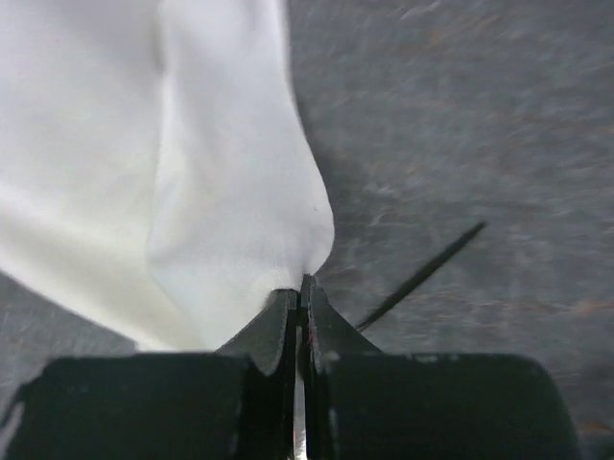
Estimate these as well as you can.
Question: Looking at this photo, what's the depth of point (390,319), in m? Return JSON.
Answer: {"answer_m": 0.323}

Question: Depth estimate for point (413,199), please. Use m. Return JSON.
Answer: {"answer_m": 0.336}

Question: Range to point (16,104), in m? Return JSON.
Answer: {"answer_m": 0.294}

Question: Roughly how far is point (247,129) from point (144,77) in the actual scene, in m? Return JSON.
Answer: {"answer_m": 0.096}

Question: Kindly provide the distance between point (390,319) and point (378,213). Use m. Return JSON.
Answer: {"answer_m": 0.093}

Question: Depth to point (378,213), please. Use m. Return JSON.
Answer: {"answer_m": 0.334}

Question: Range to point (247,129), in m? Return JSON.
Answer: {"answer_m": 0.316}

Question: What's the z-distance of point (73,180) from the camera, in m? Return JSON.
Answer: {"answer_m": 0.303}

